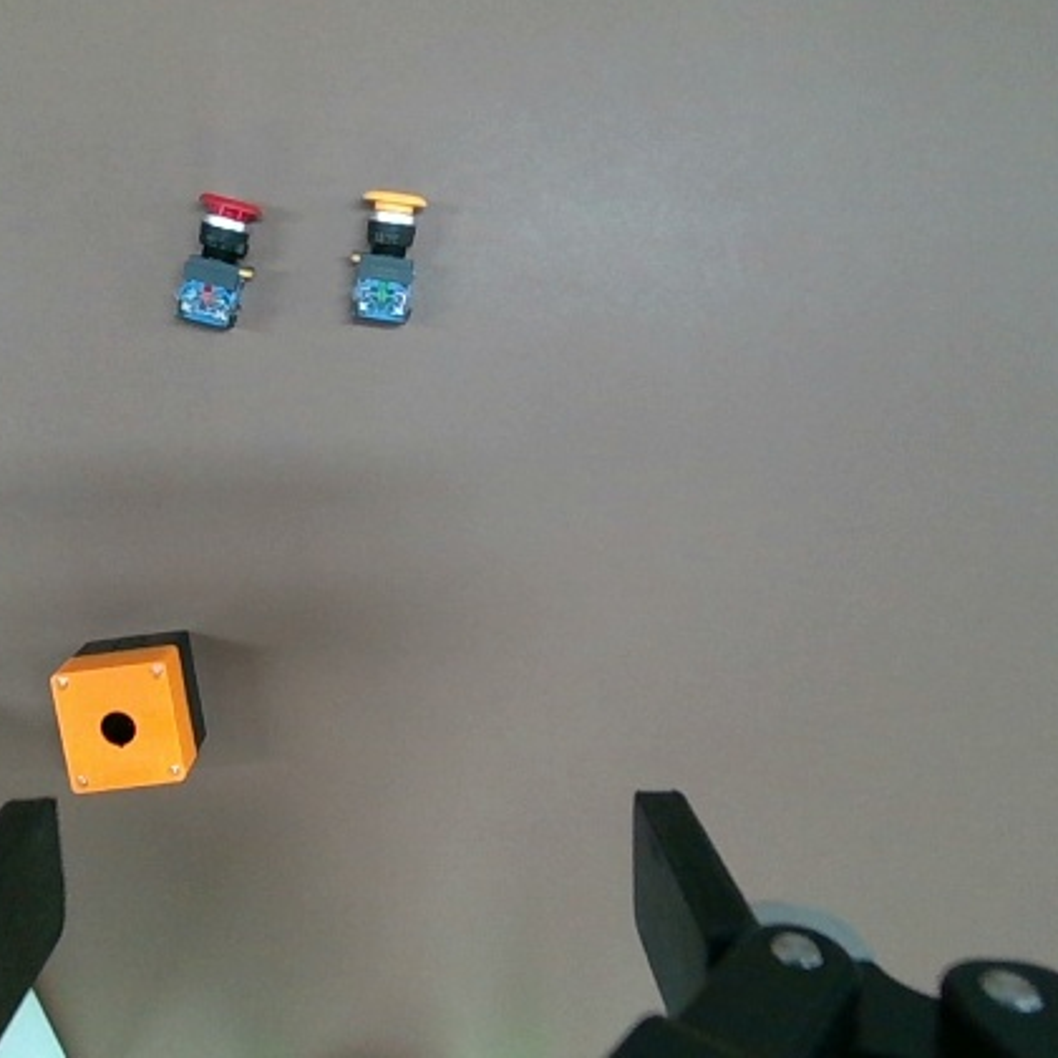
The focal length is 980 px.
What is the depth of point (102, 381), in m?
0.626
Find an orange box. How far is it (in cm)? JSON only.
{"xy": [129, 706], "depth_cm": 59.2}
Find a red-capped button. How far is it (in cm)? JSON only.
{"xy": [217, 202], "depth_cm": 58.4}
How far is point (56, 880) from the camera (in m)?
0.151
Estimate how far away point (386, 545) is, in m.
0.640
